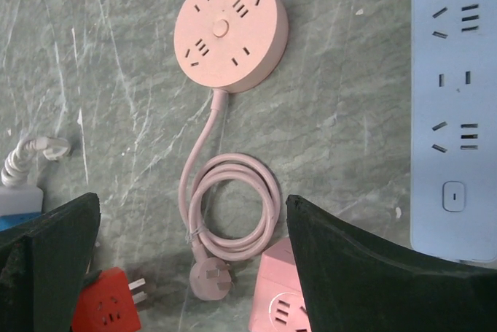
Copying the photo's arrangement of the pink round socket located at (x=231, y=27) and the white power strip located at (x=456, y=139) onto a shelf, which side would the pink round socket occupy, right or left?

left

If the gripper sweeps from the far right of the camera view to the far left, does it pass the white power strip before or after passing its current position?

before

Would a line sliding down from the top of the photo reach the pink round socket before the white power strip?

yes

